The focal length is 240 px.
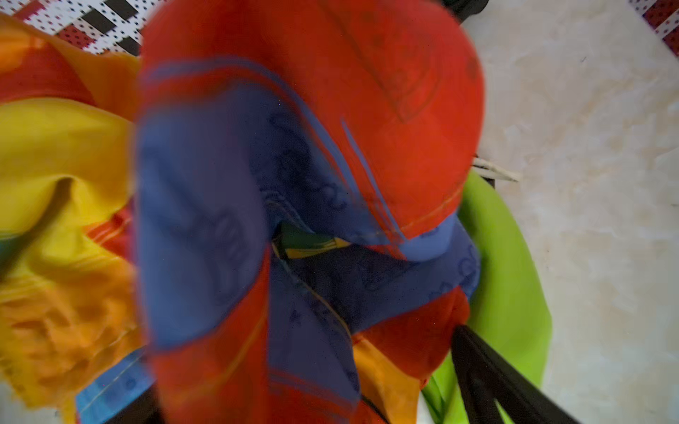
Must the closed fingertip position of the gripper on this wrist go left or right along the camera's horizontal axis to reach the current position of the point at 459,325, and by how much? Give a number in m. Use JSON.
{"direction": "right", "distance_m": 0.046}

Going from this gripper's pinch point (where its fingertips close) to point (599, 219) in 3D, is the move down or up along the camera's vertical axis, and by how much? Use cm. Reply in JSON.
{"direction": "up", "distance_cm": 4.1}

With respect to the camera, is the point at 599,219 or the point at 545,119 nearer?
the point at 599,219

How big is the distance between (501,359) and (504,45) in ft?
0.866

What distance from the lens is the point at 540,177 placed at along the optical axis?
19.8cm

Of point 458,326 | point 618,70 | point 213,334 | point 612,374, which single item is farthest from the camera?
point 618,70

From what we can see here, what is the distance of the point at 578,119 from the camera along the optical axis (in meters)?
0.200

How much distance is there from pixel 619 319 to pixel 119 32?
0.536 m

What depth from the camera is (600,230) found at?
0.601 feet

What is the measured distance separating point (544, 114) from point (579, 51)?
6.4cm

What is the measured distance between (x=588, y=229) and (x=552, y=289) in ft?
0.172

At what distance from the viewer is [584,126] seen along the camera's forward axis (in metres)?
0.198

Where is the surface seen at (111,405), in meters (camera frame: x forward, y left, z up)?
(0.090, 0.088, -0.071)

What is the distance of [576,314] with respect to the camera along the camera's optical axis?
0.177m

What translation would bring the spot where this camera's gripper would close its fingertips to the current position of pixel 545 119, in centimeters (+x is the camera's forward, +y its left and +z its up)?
(11.1, -17.6, 12.2)

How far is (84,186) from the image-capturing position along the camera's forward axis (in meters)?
0.087

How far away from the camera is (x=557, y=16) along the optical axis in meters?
0.220

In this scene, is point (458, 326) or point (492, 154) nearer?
point (458, 326)

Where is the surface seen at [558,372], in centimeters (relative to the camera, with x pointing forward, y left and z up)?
(17.3, -15.7, -11.3)

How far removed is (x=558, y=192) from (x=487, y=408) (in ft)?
0.617

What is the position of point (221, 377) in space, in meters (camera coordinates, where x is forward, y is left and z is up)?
(0.051, 0.026, -0.034)

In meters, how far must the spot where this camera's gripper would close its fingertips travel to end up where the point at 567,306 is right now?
0.191

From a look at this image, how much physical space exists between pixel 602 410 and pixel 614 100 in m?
0.223

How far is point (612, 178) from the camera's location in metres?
0.188

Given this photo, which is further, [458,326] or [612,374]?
[612,374]

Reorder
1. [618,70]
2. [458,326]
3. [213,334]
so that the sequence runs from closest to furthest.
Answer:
[213,334] → [458,326] → [618,70]

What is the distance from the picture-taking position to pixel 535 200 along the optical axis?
0.196 metres
